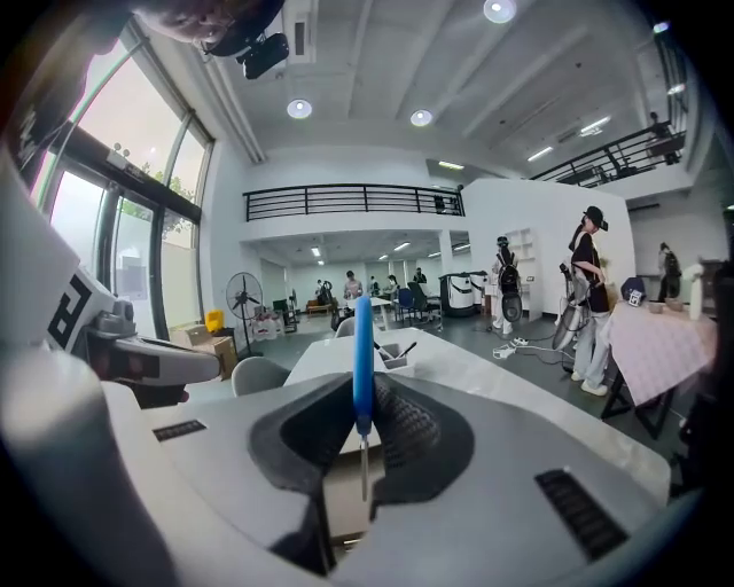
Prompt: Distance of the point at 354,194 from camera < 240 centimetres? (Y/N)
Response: N.

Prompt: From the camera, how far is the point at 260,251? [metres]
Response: Estimated at 4.525 metres.

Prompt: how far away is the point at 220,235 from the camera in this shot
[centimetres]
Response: About 250.4 centimetres.

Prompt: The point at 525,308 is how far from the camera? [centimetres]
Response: 279.5 centimetres or so.

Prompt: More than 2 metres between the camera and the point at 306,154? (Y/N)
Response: Y.

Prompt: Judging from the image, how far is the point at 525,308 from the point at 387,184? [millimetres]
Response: The distance is about 4316 millimetres.

